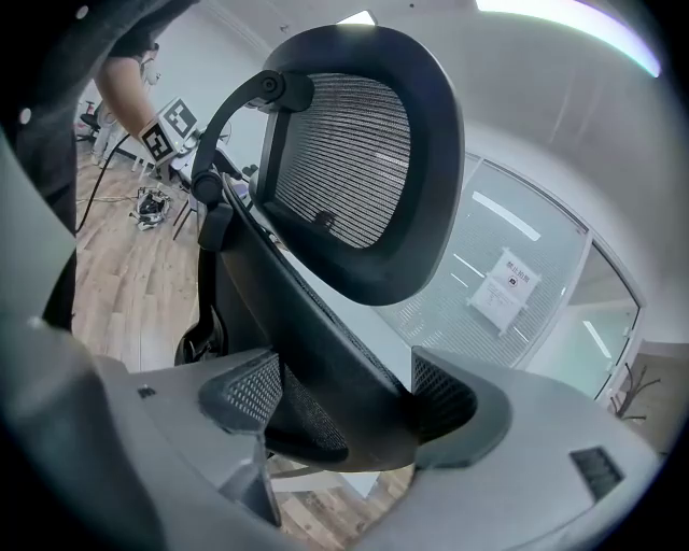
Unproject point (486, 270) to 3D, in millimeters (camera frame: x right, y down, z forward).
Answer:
(953, -23, 905)

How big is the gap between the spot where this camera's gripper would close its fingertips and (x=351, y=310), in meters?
1.107

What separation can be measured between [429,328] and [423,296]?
0.761ft

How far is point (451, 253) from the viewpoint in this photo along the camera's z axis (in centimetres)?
104.0

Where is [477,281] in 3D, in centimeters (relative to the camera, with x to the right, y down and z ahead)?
(89.1, 5.0, 92.6)

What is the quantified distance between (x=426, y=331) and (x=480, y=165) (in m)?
1.455

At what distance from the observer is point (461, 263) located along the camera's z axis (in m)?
0.997

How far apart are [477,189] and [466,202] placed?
6.33 inches

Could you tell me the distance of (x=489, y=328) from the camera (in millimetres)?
838

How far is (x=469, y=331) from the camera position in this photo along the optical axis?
0.900 meters

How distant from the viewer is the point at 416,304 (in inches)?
43.68

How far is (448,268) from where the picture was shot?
1037 millimetres

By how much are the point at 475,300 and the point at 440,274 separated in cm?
29.7

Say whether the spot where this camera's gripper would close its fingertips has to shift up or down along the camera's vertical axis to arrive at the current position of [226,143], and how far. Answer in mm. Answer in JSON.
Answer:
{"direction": "up", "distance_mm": 2241}

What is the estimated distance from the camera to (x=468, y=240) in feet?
3.250

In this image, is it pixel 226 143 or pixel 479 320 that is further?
pixel 226 143

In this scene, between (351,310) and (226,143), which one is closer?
(351,310)

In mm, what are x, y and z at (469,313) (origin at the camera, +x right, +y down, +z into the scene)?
(831, 266, 920)

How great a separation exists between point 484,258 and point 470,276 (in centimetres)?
16.1

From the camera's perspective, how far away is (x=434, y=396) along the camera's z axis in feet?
0.220

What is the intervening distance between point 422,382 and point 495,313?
1225 mm

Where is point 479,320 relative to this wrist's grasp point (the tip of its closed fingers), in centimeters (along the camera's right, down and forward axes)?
(89.6, 25.4, 77.5)

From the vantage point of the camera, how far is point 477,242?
95.8 centimetres
